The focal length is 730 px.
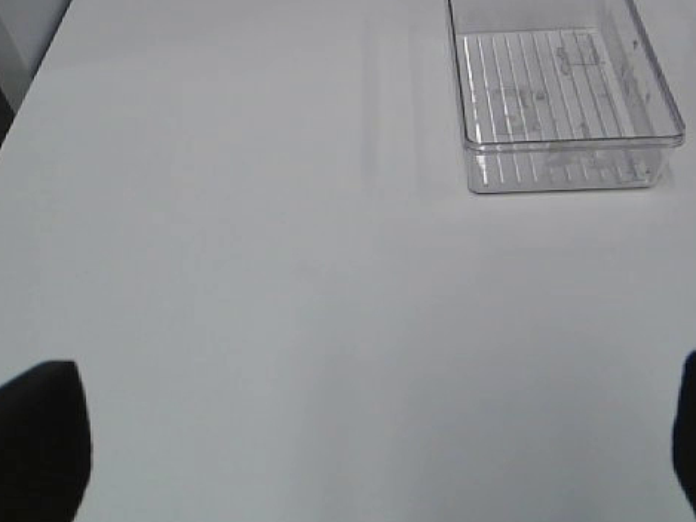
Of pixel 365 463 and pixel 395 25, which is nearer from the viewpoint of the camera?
pixel 365 463

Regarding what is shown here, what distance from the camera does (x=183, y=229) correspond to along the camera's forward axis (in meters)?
0.47

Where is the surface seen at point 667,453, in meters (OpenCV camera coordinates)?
(0.157, 0.094, 0.364)

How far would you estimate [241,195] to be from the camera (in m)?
0.49

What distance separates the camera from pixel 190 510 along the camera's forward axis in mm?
366

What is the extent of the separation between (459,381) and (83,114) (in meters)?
0.34

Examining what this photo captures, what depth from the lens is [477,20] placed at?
57.1 centimetres

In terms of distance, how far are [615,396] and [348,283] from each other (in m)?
0.16

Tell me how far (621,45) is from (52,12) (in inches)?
18.20

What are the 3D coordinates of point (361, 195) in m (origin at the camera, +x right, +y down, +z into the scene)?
(0.009, -0.044, 0.481)

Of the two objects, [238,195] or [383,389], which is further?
[238,195]

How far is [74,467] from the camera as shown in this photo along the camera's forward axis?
0.12 meters

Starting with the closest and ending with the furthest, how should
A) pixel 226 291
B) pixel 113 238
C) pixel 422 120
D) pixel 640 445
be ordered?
1. pixel 640 445
2. pixel 226 291
3. pixel 113 238
4. pixel 422 120

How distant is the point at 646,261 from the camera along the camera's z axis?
434 mm

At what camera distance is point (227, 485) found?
372 mm

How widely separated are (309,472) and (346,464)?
0.061 ft

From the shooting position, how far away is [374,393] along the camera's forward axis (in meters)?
0.40

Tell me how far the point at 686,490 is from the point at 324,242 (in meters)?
0.35

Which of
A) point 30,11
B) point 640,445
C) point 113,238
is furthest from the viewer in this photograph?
point 30,11

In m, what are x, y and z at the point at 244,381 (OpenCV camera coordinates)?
(-0.056, 0.065, 0.405)

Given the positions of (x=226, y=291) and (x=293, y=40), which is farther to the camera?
(x=293, y=40)

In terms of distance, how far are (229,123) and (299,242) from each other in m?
0.13

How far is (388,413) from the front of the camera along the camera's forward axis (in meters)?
0.39
